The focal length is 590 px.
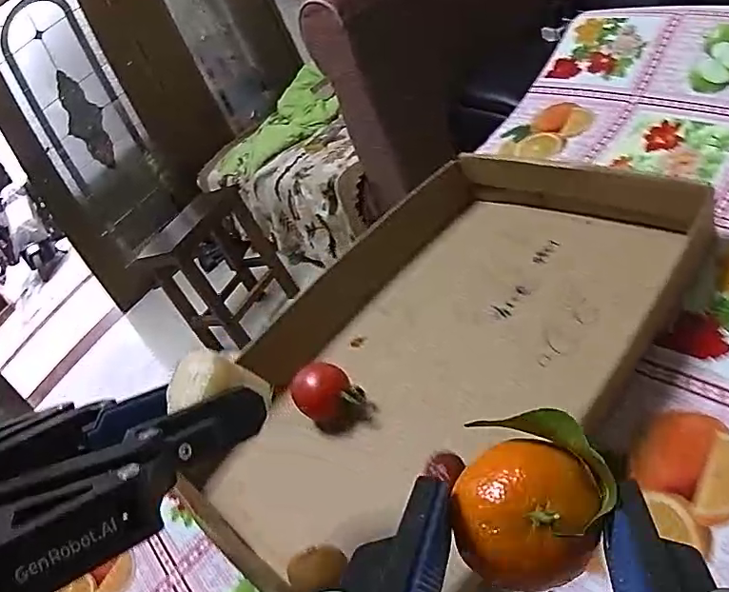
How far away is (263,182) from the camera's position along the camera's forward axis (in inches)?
85.75

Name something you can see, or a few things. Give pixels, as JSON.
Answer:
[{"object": "green leaf", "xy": [569, 428]}]

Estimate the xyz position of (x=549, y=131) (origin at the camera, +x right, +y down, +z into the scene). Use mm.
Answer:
(154, -145, 475)

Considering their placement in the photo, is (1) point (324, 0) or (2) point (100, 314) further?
(2) point (100, 314)

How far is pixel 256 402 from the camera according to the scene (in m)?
0.21

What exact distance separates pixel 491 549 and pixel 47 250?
5.18 meters

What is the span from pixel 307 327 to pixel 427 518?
0.28 meters

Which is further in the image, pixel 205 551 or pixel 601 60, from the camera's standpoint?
pixel 601 60

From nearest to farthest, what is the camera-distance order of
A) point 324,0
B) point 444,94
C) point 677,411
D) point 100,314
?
point 677,411 → point 324,0 → point 444,94 → point 100,314

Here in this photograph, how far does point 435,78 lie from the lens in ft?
4.66

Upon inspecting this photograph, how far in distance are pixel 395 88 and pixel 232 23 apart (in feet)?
7.15

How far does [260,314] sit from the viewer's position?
7.186ft

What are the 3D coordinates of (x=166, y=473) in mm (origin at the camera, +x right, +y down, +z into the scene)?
(-63, 52, 168)

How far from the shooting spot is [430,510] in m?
0.11

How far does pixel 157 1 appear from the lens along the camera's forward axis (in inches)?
106.59

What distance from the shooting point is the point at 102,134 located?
2.78 metres

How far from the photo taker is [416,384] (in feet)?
1.05
